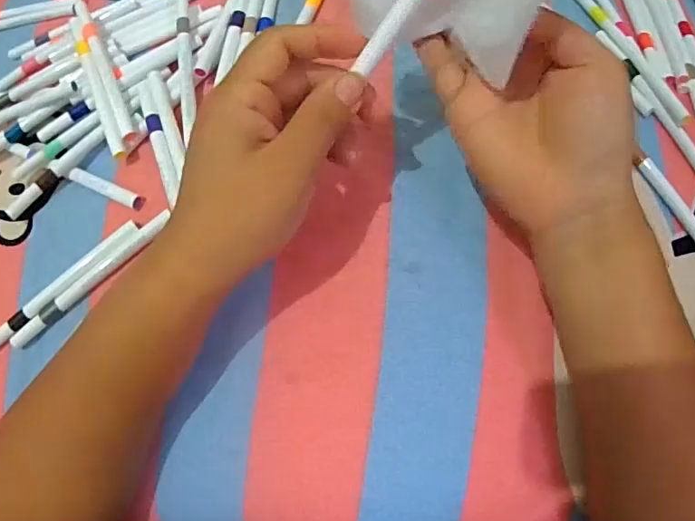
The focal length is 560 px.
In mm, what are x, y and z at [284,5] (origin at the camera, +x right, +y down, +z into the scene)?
(-40, -185, 372)

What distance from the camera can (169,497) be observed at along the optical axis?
0.287 metres

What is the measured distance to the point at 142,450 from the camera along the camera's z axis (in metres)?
0.265

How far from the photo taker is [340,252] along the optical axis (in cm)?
30.2

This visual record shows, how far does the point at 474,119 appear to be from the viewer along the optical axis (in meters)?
0.249

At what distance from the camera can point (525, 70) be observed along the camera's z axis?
0.240m

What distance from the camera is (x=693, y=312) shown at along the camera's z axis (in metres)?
0.277

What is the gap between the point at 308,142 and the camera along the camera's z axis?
231 millimetres

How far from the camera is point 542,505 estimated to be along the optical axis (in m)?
0.263

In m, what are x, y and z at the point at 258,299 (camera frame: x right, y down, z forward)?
(-0.049, 0.021, 0.302)

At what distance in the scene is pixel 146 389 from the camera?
242 mm

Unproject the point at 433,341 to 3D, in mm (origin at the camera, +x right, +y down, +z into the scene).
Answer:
(45, 41, 284)
